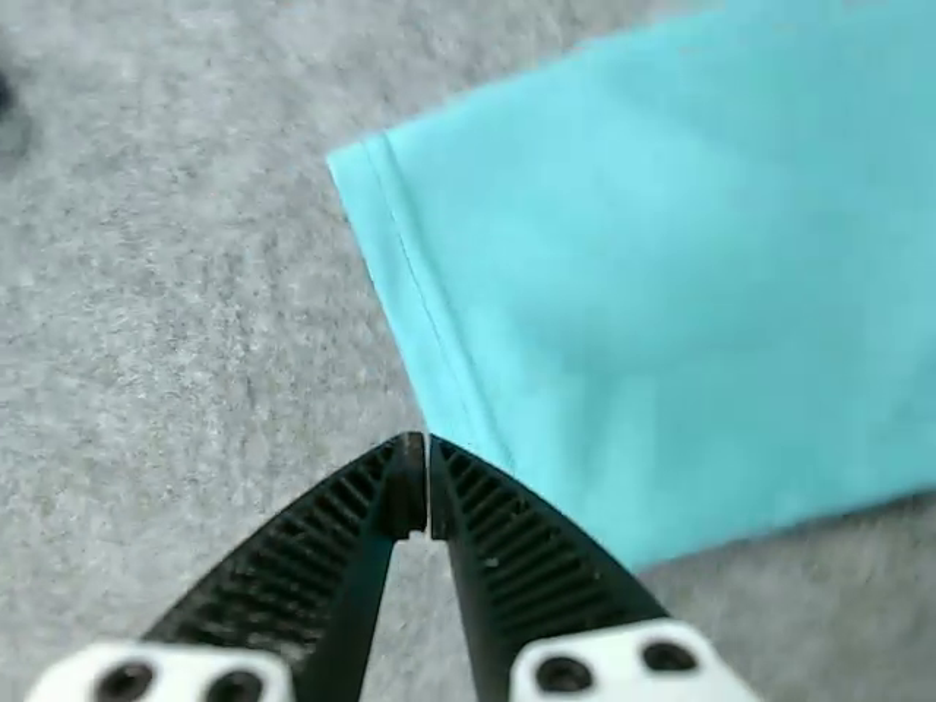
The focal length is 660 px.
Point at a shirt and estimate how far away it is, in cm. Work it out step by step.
Pixel: (658, 291)
Endpoints: (618, 34), (754, 534)
Size in the image = sqrt((754 - 618)^2 + (534 - 34)^2) = 518 px
True size: about 15.2 cm
Depth = focal length * true size / size in the image = 660 * 15.2 / 518 = 19.4 cm
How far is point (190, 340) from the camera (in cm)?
21.2
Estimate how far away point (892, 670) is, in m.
0.181
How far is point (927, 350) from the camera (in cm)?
18.5
